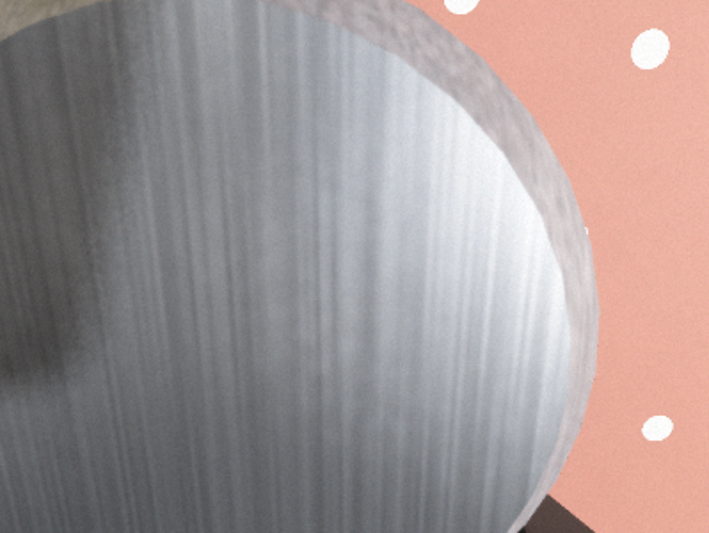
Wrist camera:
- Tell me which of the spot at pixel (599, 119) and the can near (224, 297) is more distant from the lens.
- the spot at pixel (599, 119)
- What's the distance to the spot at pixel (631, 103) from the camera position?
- 156 millimeters
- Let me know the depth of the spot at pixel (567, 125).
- 157 millimeters
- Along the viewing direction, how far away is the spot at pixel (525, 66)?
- 152 millimeters
